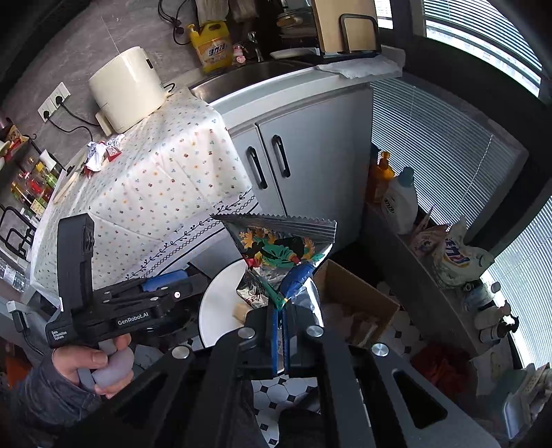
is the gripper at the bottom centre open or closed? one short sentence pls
It's closed on a shiny, colourful packet.

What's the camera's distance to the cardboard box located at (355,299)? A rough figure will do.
~69 cm.

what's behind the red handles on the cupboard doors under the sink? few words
Handles are black; doors are shut.

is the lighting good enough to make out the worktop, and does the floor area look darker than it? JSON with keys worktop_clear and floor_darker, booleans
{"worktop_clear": true, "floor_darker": true}

